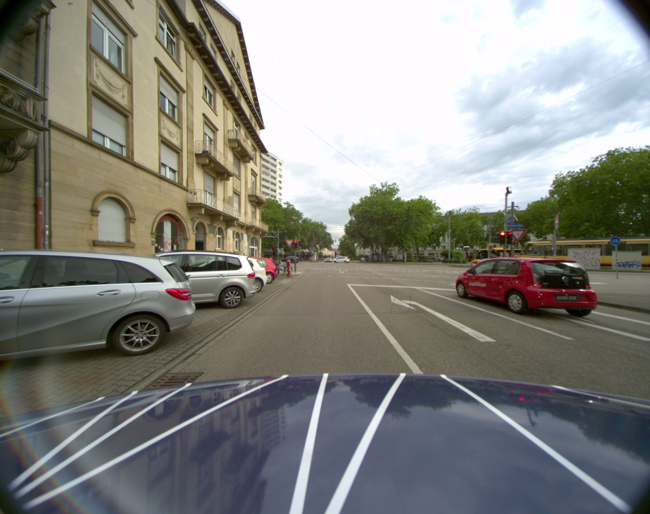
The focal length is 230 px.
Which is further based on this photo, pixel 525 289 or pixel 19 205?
pixel 19 205

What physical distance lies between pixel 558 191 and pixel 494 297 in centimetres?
7301

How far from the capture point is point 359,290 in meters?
10.8

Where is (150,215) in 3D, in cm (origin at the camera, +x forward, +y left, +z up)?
(1133, 874, 218)

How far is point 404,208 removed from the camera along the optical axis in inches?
2066

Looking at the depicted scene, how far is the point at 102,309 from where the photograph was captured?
10.4 feet

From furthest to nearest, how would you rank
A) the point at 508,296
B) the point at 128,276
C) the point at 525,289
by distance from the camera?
the point at 508,296
the point at 525,289
the point at 128,276

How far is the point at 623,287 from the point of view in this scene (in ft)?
33.4

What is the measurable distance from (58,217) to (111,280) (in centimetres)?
718

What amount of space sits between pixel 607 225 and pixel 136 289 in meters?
63.0

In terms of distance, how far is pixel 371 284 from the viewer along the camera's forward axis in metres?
12.9

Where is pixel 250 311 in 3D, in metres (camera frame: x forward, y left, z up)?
(7.10, 2.35, -1.60)

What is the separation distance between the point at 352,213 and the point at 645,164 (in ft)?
180

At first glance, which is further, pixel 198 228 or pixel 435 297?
pixel 198 228

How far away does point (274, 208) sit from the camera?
252 ft

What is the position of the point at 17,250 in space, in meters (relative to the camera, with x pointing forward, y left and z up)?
(6.53, 8.82, 0.26)

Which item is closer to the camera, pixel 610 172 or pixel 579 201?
pixel 610 172

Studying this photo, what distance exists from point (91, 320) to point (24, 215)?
692cm

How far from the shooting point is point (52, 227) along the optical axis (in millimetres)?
7337

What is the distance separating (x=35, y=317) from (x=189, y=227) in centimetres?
1298

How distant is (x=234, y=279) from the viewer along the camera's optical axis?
6.60 meters

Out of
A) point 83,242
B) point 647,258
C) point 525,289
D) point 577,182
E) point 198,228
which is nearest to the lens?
point 525,289

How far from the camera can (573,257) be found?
2277cm
